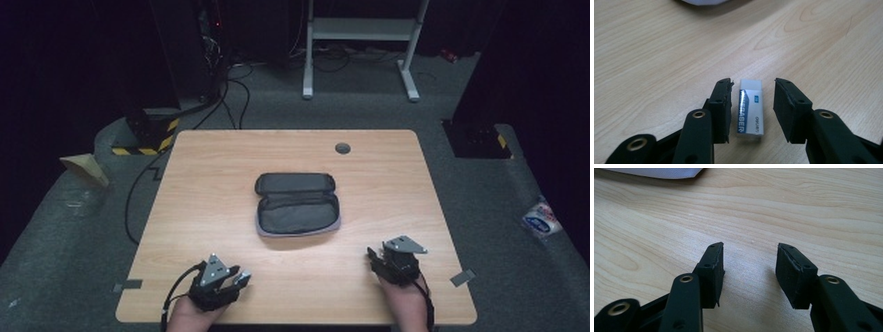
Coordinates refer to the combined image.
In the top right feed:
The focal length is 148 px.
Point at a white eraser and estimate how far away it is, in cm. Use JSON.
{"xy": [749, 106], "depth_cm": 11.0}
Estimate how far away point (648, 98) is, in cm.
11.9
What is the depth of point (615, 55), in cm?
14.0
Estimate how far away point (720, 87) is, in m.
0.085
